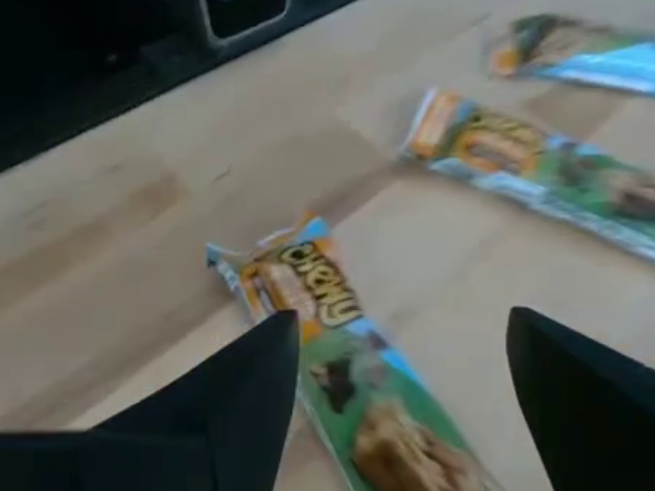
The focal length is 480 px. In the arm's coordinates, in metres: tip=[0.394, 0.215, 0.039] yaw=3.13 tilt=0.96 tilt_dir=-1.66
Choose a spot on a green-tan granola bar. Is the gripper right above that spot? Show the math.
Green-tan granola bar: pixel (351, 381)
Where the gripper would land: (388, 365)
Offset right in the image ≈ -0.010 m
Offset up in the image ≈ -0.005 m
Image right, in the arm's axes = (cos(yaw), sin(yaw)) = (cos(3.13), sin(3.13)) = (-1.000, 0.012)
Image up, in the arm's axes = (-sin(yaw), cos(yaw)) = (-0.012, -1.000)
Move = offset right × image right + offset up × image up = -0.010 × (-1.000, 0.012) + (-0.005) × (-0.012, -1.000) = (0.010, 0.005) m
Goal = tip + move = (0.394, 0.215) + (0.010, 0.005) = (0.404, 0.220) m
Distance to move = √(0.010² + 0.005²) = 0.011 m
Lined up (within 0.02 m)? 0.011 < 0.02, so yes
